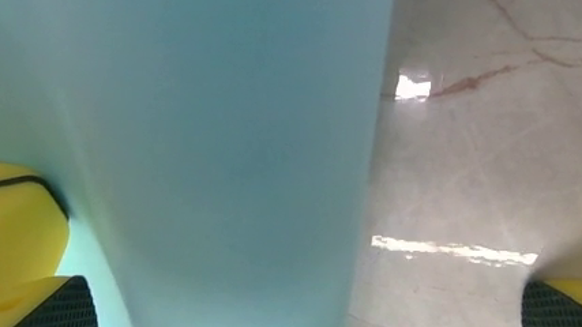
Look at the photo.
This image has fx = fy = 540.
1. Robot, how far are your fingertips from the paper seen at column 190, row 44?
5cm
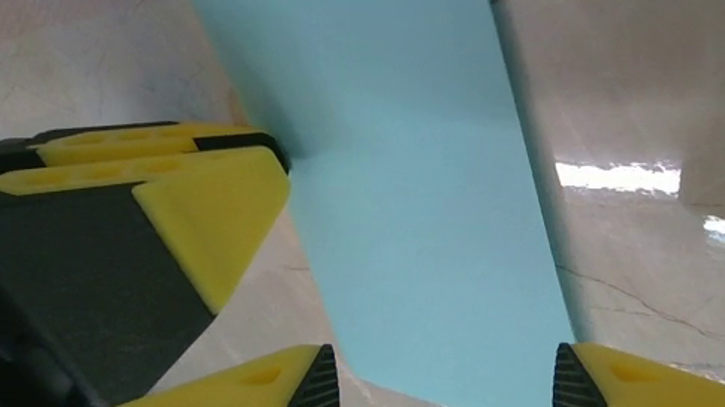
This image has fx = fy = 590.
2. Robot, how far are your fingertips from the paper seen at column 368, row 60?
7cm
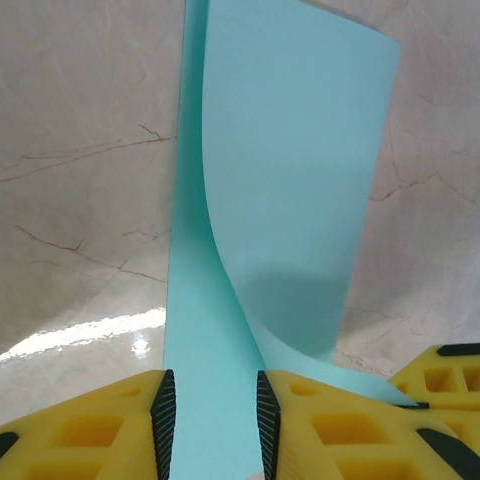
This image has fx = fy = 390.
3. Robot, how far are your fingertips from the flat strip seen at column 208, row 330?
5cm
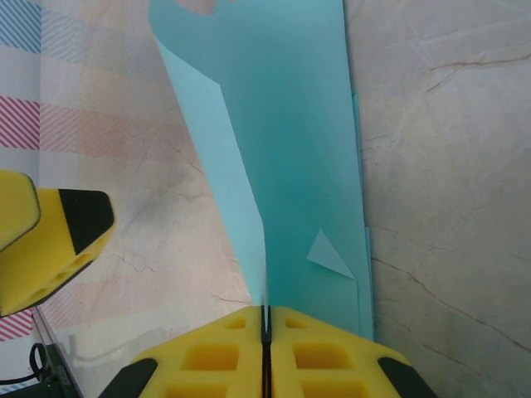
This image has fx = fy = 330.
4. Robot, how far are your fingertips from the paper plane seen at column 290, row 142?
6cm
